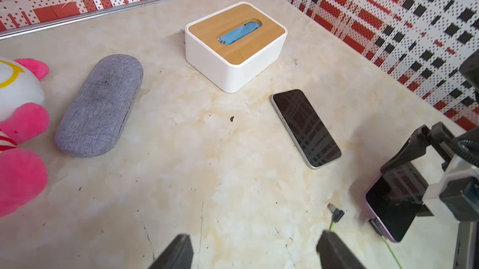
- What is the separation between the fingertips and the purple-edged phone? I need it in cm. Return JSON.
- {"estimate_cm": 32.2}
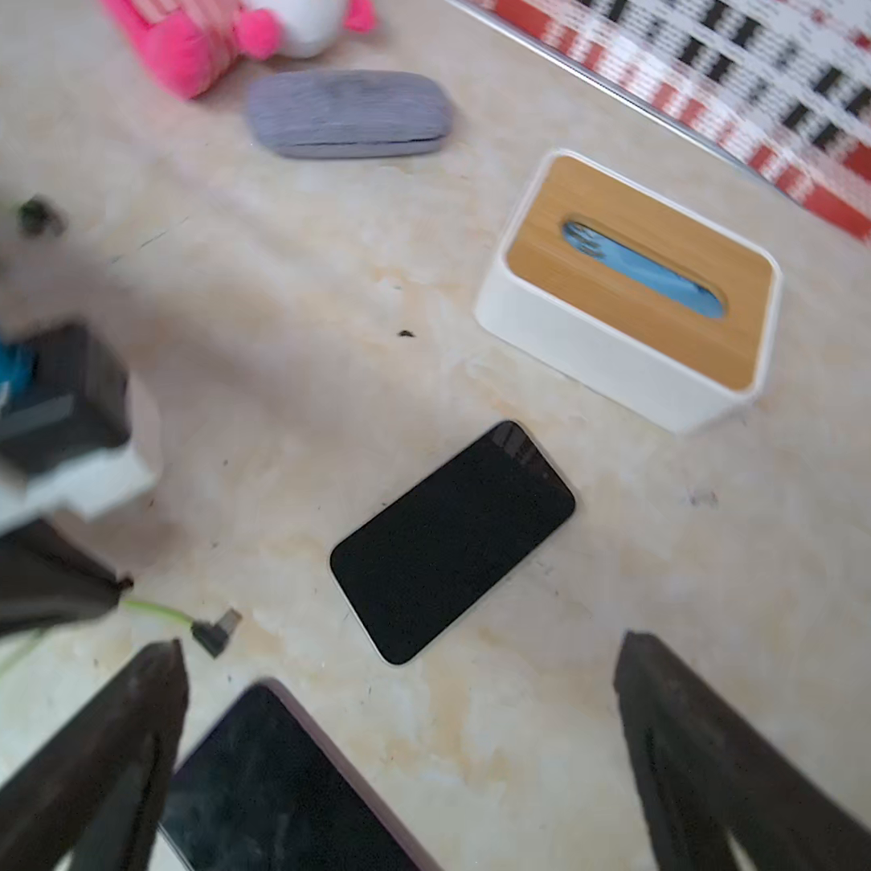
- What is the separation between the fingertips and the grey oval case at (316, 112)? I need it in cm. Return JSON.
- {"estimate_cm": 38.9}
